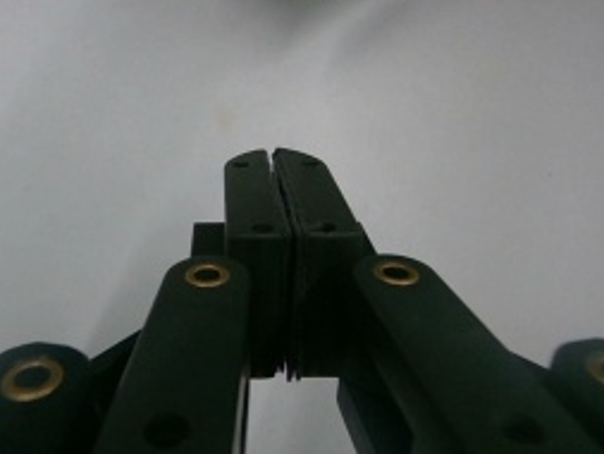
Which one is deeper in the image, the surface at (490, 25) or the surface at (256, 58)?
=> surface at (490, 25)
Which one is deeper in the image, the surface at (75, 201) or the surface at (309, 106)?
=> surface at (309, 106)
Which one is deeper in the image, the surface at (516, 292) or the surface at (270, 283)?
=> surface at (516, 292)
For this image, determine the depth of the surface at (574, 230). Measure in m. Digits only.
=> 0.183
